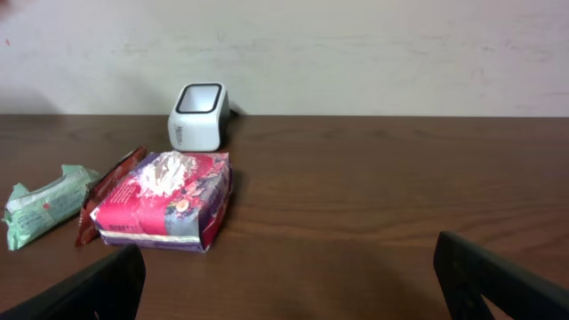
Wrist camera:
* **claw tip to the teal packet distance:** 14.5 inches
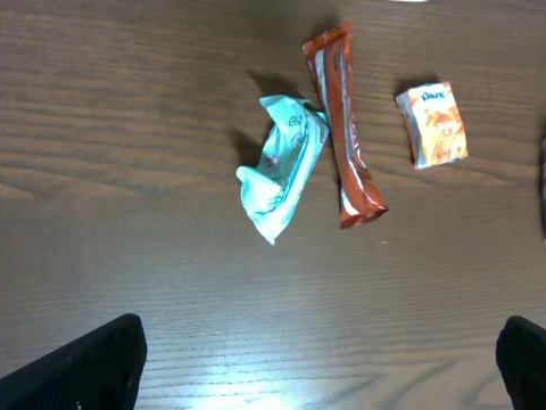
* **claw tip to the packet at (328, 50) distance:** 10.8 inches
